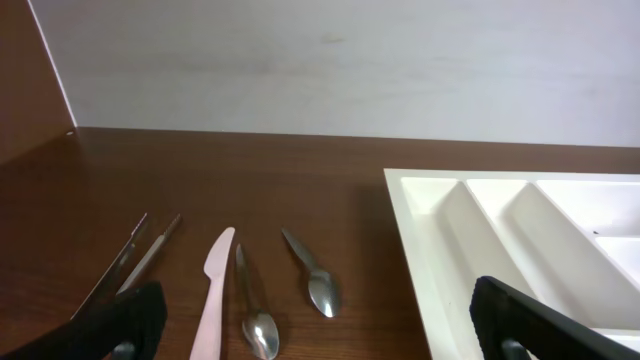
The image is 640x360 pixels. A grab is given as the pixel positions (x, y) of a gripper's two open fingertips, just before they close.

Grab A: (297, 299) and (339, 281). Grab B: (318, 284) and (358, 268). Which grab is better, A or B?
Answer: A

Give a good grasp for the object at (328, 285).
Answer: [[299, 305], [345, 286]]

